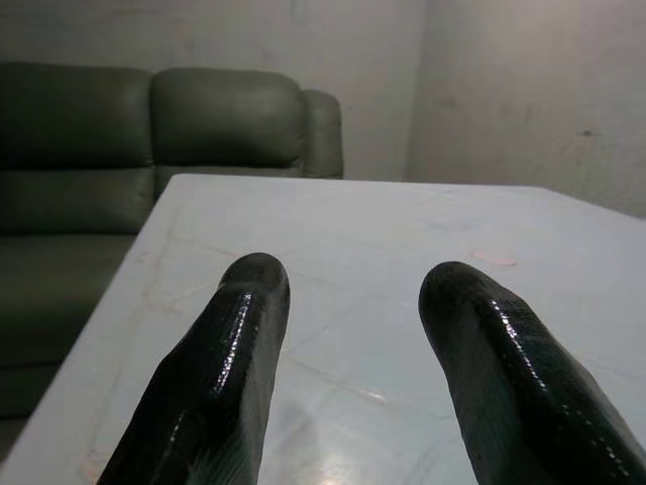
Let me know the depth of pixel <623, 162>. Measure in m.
0.847 meters

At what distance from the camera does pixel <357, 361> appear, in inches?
10.7 inches

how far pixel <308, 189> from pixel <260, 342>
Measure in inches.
30.4 inches

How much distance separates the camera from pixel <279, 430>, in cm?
21.4 centimeters

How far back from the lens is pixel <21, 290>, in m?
0.867 meters

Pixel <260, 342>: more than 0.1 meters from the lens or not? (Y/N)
N

